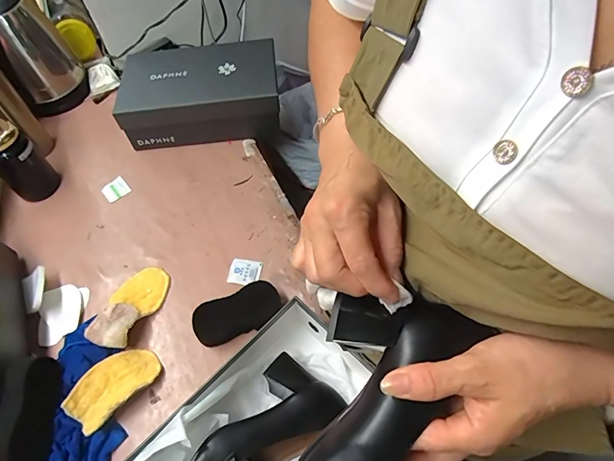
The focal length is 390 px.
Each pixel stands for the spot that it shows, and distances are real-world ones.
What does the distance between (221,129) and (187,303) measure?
33.6 cm

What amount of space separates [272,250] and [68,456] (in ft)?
1.267

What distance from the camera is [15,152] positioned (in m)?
0.613

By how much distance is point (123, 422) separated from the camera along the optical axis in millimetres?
510

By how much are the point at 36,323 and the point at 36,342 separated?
0.028m

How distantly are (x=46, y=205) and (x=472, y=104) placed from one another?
2.425 feet

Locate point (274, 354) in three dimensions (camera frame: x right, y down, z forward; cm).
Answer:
(-4.5, 16.5, 52.2)

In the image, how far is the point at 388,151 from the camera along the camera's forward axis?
9.90 inches

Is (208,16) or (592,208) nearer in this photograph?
(592,208)

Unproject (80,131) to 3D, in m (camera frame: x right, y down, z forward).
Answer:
(-0.470, -0.204, 0.782)

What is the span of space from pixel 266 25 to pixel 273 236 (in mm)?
561

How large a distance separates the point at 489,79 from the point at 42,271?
65.0cm

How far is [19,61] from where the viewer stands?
2.505ft

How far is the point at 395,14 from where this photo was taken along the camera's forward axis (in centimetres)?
22.9

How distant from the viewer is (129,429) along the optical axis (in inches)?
19.88

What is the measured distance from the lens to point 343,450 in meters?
0.258

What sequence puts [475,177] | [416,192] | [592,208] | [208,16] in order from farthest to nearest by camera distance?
[208,16], [416,192], [475,177], [592,208]

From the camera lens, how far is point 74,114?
32.33 inches

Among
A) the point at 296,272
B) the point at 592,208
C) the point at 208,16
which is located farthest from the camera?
the point at 208,16

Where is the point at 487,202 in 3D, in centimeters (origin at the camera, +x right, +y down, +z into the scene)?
(9.4, -1.5, 21.6)

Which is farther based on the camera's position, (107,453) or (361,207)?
(107,453)

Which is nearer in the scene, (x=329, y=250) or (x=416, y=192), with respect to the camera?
(x=416, y=192)

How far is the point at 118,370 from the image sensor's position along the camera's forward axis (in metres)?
0.528
